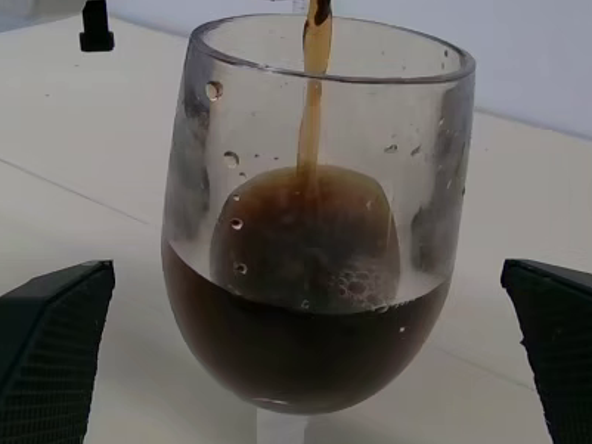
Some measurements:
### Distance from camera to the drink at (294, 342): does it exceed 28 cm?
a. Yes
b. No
b

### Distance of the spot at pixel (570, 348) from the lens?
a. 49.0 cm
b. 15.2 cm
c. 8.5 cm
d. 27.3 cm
c

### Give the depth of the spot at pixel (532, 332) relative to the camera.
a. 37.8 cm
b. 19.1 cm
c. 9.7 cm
c

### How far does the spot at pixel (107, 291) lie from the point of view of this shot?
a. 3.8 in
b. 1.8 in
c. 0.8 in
a

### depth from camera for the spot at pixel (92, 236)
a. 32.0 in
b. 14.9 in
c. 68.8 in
b

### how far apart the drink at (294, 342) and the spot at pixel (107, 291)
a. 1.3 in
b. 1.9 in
b

